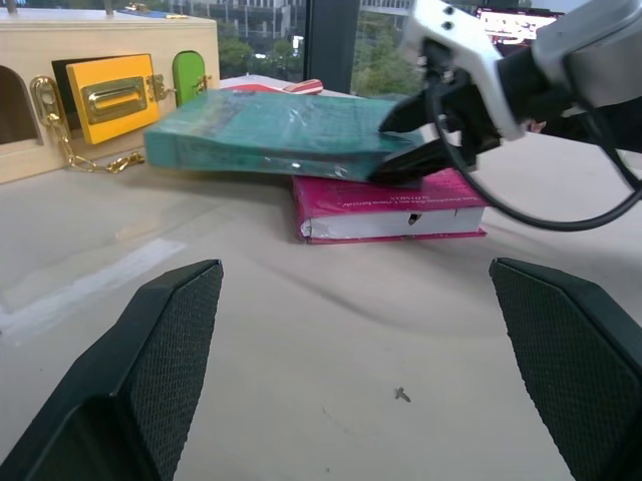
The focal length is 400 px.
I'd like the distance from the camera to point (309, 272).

263 millimeters

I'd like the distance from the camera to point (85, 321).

210 millimeters

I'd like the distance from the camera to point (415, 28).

237 millimeters

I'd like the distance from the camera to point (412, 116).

331 millimeters

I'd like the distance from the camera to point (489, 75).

246 millimeters

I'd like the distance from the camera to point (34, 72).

321 millimeters

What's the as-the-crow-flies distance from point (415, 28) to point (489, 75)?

55 millimeters

